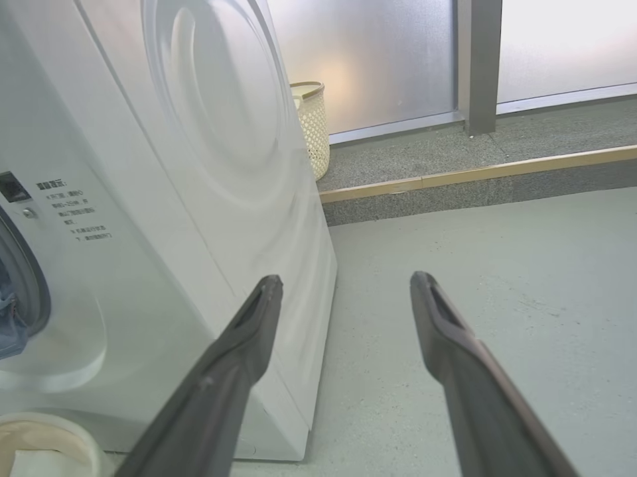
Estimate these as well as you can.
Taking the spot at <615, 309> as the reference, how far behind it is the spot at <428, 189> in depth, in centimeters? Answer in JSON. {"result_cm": 36.6}
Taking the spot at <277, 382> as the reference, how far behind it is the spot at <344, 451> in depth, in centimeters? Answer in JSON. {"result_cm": 7.7}
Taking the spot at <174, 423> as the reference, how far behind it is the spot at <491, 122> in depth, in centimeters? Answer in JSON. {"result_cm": 96.5}
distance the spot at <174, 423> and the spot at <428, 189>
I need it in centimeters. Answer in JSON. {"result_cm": 96.0}
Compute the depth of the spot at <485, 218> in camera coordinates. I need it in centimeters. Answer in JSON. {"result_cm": 89.6}
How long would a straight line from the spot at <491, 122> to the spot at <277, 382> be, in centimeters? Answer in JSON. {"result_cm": 103.3}
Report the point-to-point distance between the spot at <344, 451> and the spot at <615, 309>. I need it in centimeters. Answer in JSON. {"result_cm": 57.0}
